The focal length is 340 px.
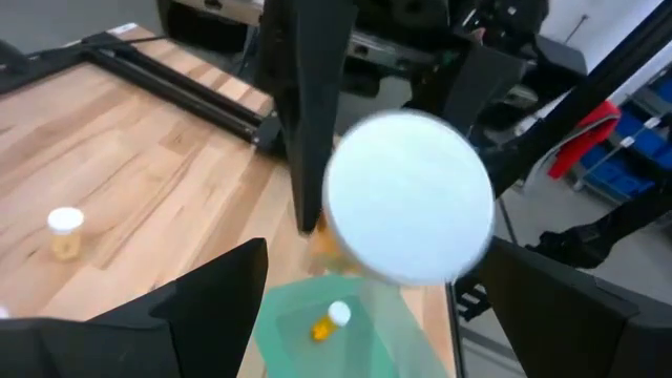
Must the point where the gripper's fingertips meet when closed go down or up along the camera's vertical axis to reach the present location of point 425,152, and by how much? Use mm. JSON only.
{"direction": "up", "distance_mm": 29}

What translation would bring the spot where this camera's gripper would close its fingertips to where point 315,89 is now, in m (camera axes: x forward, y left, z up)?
(0.003, 0.018, 0.053)

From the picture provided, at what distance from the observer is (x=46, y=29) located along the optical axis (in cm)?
181.4

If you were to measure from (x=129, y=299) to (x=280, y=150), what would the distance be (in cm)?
35.3

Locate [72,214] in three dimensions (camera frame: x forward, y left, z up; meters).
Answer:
(0.327, 0.259, -0.022)

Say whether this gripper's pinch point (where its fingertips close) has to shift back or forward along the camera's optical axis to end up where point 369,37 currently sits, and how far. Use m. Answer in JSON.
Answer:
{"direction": "forward", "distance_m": 0.032}

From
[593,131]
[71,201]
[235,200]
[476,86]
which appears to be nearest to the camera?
[476,86]

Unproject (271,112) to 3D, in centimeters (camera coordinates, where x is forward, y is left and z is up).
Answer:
(70.1, 14.0, 16.4)

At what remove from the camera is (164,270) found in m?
0.396

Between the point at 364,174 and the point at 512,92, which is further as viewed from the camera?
the point at 512,92

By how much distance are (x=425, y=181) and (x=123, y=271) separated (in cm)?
39.9

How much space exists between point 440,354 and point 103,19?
2683mm

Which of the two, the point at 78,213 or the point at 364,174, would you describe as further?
the point at 78,213

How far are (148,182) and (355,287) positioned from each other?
330mm

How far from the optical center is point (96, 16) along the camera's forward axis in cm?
212.3

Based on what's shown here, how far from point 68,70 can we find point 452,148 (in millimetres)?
666

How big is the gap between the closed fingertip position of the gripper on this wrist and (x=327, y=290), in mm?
377

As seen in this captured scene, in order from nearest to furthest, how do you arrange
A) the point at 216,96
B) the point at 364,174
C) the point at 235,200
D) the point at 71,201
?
the point at 364,174 < the point at 71,201 < the point at 235,200 < the point at 216,96

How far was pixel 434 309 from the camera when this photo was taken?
0.565 metres

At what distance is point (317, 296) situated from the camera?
18.20 inches

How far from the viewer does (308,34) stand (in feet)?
0.361

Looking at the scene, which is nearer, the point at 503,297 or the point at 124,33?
the point at 503,297

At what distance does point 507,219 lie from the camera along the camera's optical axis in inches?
106.11

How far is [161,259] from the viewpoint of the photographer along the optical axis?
0.404 m

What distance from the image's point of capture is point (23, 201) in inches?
14.69

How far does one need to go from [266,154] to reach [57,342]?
0.608m

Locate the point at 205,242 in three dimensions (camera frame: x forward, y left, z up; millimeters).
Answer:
(448, 177, -65)
